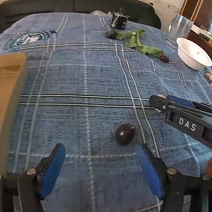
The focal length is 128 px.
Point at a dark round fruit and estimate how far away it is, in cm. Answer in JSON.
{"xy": [124, 134], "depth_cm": 13.7}
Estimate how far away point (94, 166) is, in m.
0.13
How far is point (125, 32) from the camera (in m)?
0.33
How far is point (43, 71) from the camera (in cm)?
19.7
